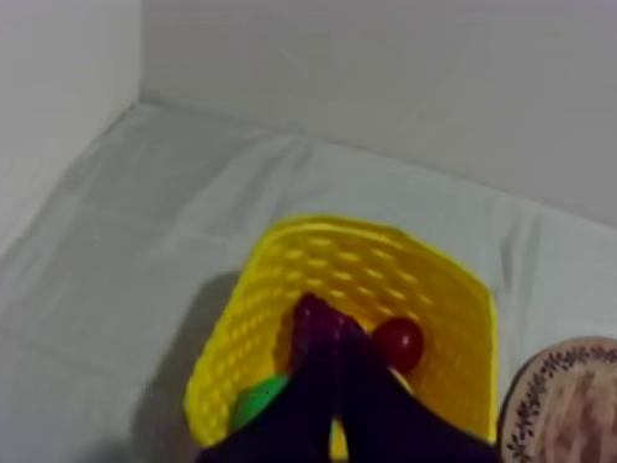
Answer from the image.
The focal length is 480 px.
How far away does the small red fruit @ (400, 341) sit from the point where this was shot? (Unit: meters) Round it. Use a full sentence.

The distance from the camera to the small red fruit @ (400, 341) is 0.39 m.

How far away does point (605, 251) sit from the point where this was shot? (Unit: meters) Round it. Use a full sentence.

The distance from the camera to point (605, 251) is 0.56 m.

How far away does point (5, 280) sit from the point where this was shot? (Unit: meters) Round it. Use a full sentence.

The distance from the camera to point (5, 280) is 0.42 m.

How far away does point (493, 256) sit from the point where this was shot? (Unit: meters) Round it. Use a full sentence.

The distance from the camera to point (493, 256) is 0.52 m.

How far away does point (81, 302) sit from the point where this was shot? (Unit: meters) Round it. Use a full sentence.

The distance from the camera to point (81, 302) is 0.41 m.

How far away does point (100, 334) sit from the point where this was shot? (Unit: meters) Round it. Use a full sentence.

The distance from the camera to point (100, 334) is 0.39 m.

